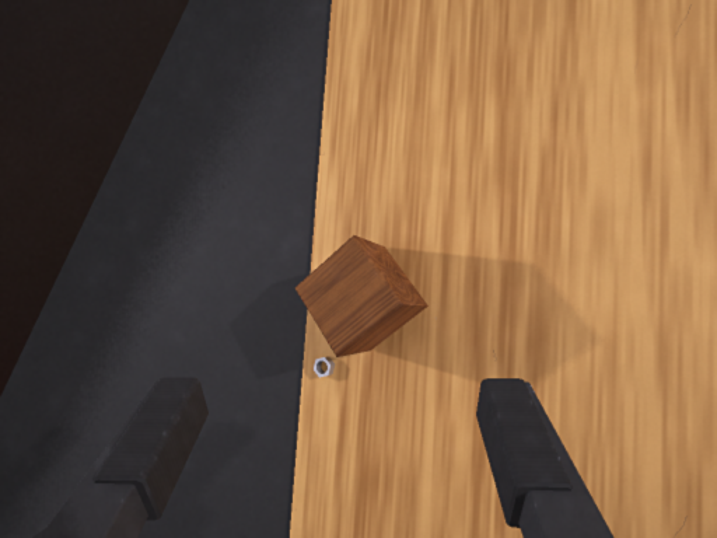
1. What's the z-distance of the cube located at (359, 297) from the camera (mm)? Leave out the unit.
173
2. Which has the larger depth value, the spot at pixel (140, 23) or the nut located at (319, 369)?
spot at pixel (140, 23)
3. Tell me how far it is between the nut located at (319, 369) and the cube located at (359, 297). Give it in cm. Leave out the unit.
6.6
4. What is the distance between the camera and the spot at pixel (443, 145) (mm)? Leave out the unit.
203
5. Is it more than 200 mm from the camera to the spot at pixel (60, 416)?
Yes
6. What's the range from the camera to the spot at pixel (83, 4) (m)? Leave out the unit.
0.460
